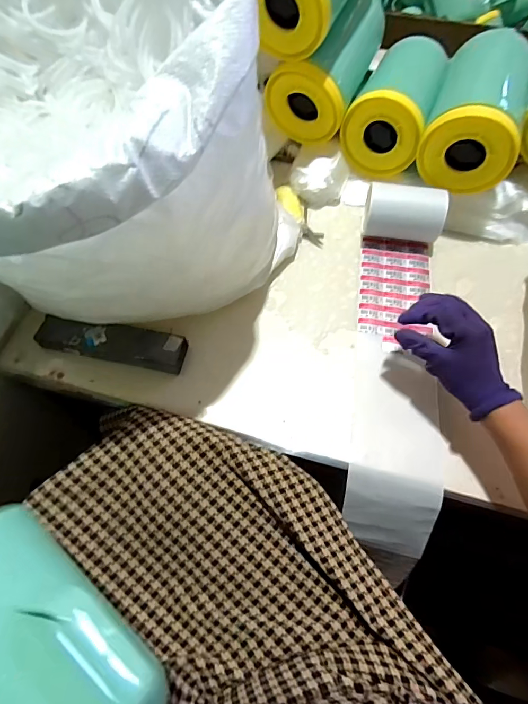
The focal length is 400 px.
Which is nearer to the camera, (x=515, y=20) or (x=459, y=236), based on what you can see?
(x=459, y=236)

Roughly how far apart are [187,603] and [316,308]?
40.1 cm

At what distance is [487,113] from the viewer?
1.729ft

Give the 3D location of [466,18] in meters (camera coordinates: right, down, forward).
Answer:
(0.605, -0.994, 1.199)

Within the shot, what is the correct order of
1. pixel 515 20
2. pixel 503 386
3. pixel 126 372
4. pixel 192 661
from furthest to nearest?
1. pixel 515 20
2. pixel 126 372
3. pixel 503 386
4. pixel 192 661

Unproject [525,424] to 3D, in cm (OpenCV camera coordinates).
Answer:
(26.3, 7.3, 40.5)

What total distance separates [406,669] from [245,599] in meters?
0.162

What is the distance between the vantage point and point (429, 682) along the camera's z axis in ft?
1.203

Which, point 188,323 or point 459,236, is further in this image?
point 459,236

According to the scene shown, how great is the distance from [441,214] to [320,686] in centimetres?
59.1

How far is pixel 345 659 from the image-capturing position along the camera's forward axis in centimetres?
37.6

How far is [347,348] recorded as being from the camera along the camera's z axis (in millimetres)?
560

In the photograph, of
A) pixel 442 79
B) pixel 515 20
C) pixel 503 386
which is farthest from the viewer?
pixel 515 20

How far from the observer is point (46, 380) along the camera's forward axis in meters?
0.536

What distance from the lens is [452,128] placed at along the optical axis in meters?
0.560

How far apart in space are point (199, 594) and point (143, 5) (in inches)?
23.03

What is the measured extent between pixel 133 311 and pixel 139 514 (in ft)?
0.743

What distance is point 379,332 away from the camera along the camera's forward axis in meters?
0.569

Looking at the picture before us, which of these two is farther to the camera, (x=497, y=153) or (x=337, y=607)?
(x=497, y=153)

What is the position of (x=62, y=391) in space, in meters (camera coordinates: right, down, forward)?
(-0.271, 0.053, 0.540)

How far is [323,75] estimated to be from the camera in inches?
23.14

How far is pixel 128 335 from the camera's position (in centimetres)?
53.8

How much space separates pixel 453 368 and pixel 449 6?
1.270m
